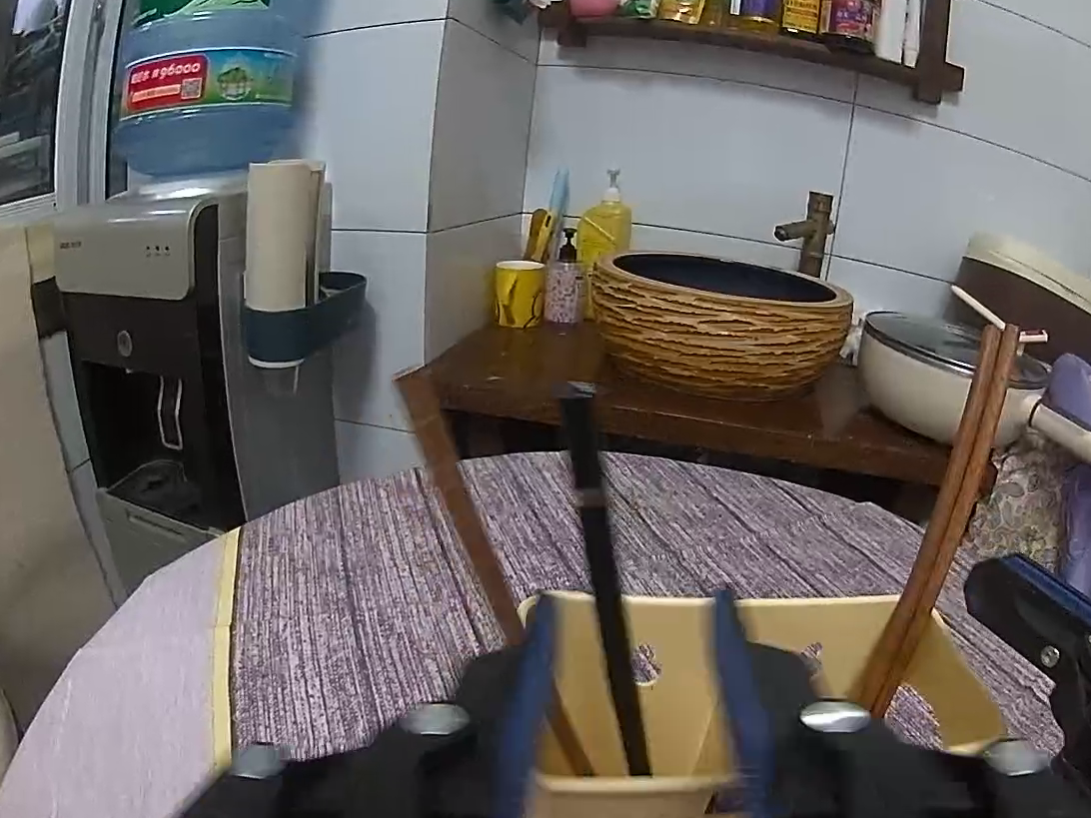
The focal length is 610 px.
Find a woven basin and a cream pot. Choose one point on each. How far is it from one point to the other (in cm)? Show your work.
Woven basin: at (711, 327), depth ≈ 72.1 cm
Cream pot: at (917, 364), depth ≈ 69.5 cm
Difference across the image ≈ 26.0 cm
Depth difference = 72.1 - 69.5 = 2.6 cm
Total distance = √(difference across the image² + depth difference²) = √(26.0² + 2.6²) = 26.1 cm
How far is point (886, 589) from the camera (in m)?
0.453
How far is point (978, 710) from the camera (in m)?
0.157
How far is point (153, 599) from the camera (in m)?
0.317
